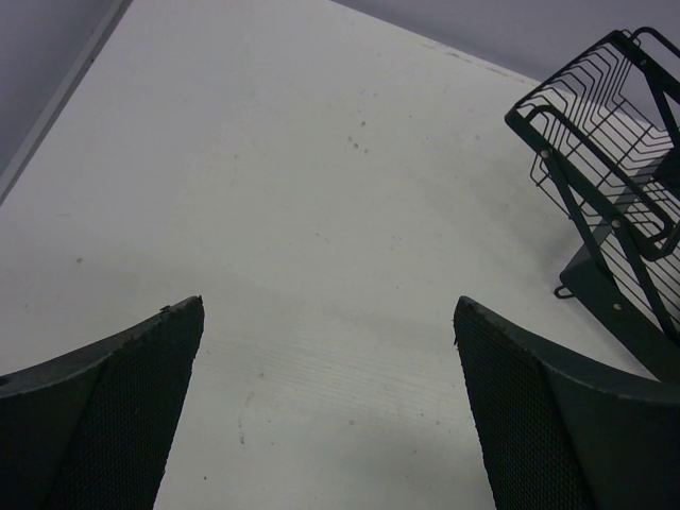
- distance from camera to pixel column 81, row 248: 14.6in
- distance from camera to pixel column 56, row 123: 16.2in
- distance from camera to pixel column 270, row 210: 17.1in
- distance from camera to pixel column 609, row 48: 21.9in
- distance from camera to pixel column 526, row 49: 24.2in
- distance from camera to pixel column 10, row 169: 15.2in
